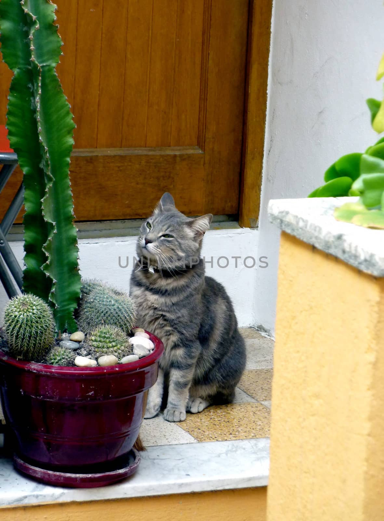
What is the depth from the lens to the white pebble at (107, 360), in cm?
365.4
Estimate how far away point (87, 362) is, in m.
3.648
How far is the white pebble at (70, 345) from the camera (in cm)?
371.4
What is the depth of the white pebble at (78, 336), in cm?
374.6
